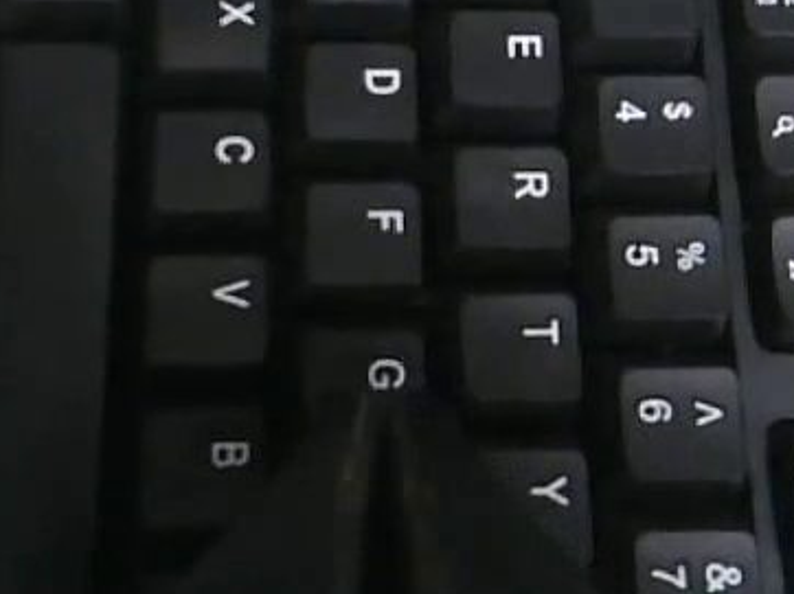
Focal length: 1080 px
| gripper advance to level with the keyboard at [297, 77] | 37 mm |
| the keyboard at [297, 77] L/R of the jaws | left |
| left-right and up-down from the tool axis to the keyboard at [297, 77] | 10 mm left, 43 mm up |
